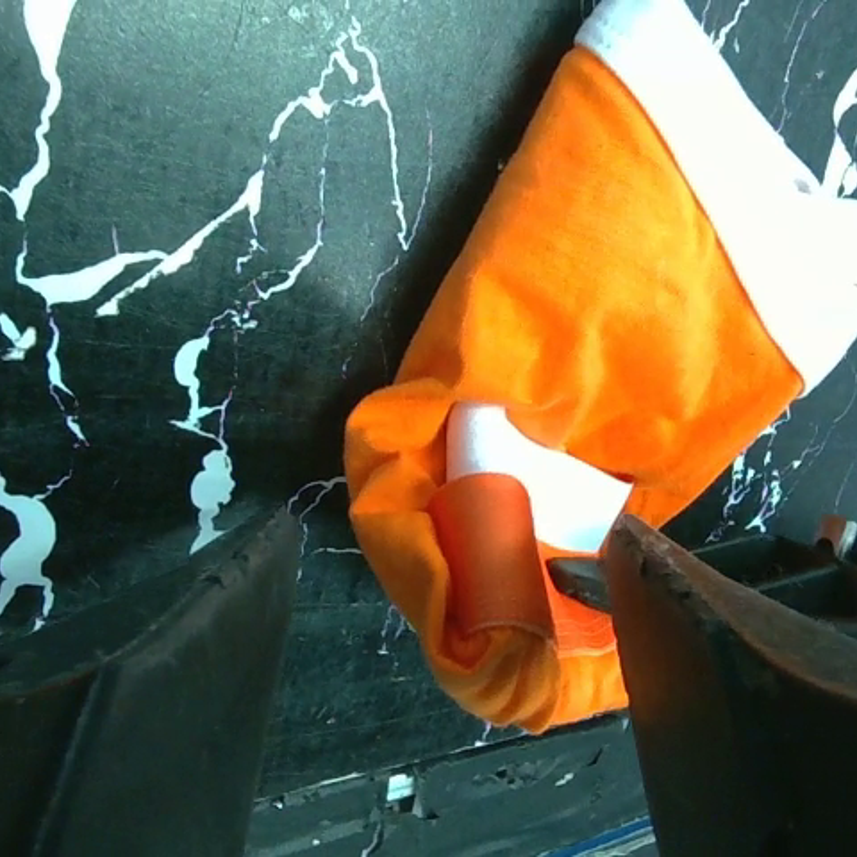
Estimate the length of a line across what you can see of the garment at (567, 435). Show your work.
Physical size ~ 12.7 cm
Opposite edges: (430, 666), (760, 113)
Size in pixels = sqrt((760 - 430)**2 + (666 - 113)**2) = 644 px
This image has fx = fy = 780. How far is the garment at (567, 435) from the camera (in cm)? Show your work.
Distance from the camera = focal length * physical size / size in pixels = 780 * 12.7 / 644 = 15.4 cm
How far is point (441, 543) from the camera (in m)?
0.15
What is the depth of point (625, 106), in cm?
14.1
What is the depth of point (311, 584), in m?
0.18
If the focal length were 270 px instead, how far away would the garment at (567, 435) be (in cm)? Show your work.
Distance from the camera = focal length * physical size / size in pixels = 270 * 12.7 / 644 = 5.3 cm
